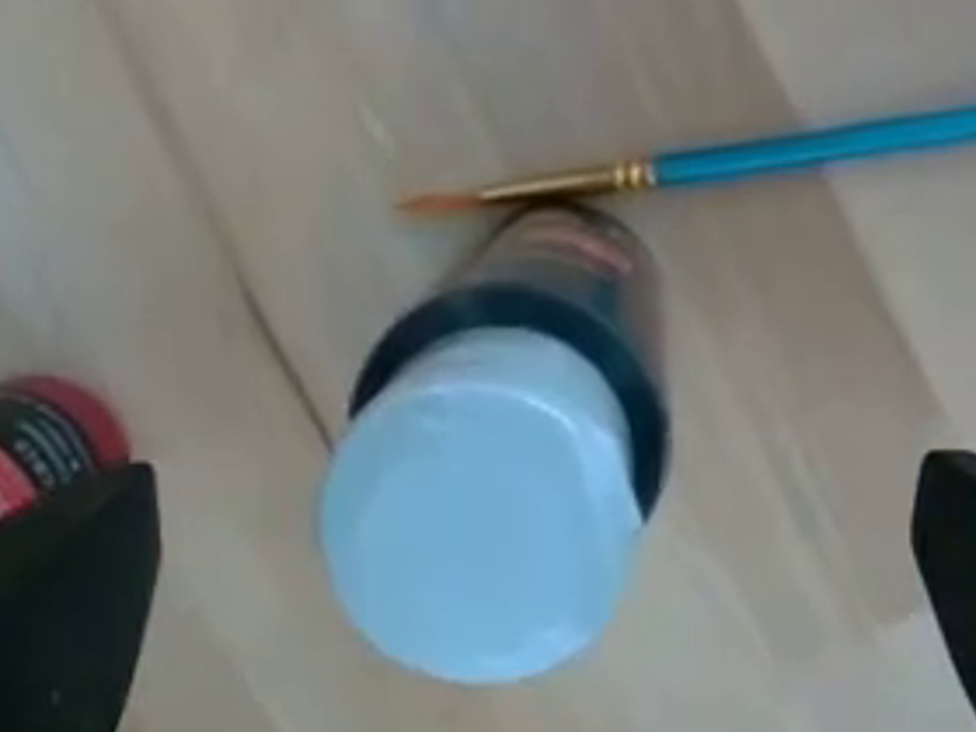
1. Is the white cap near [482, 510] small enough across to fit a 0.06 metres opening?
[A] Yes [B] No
[A] Yes
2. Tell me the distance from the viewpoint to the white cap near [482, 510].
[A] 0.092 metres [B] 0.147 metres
[A] 0.092 metres
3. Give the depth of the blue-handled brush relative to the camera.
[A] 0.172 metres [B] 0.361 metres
[A] 0.172 metres
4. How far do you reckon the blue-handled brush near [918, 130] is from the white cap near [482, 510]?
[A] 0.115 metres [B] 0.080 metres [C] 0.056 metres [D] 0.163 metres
[A] 0.115 metres
